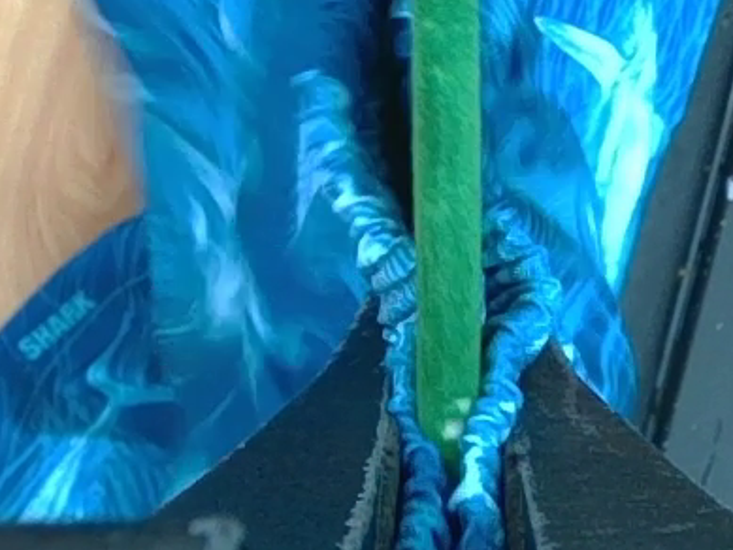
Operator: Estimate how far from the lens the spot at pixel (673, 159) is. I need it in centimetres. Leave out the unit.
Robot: 42.2
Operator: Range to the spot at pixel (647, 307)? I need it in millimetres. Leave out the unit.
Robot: 422
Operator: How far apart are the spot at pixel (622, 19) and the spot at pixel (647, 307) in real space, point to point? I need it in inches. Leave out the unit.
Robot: 4.1
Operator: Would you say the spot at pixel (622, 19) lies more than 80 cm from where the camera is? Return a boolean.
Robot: False
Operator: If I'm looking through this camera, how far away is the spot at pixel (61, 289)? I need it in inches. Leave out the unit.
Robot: 15.4
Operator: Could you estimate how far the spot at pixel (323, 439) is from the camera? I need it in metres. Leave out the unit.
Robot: 0.096
